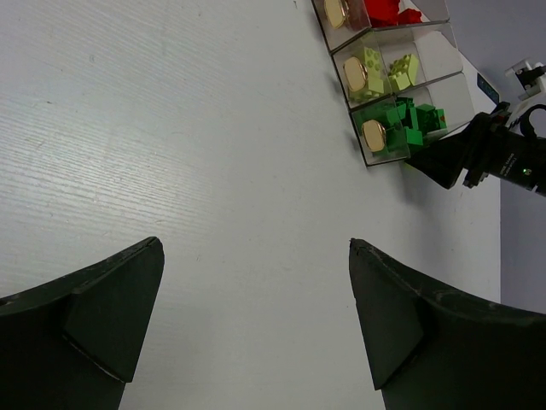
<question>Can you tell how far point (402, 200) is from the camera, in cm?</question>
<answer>Roughly 50 centimeters.</answer>
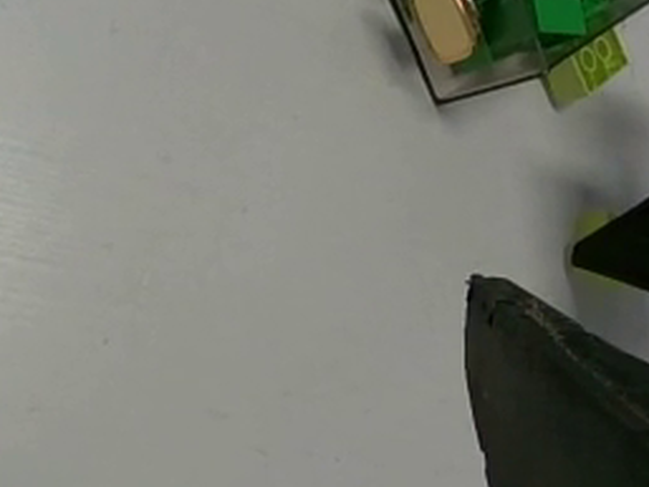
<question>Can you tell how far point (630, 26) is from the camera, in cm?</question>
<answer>Roughly 61 centimeters.</answer>
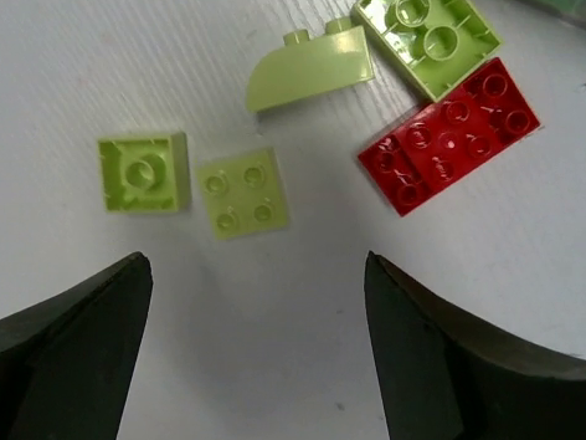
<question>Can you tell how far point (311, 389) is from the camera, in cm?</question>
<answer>Roughly 24 centimeters.</answer>
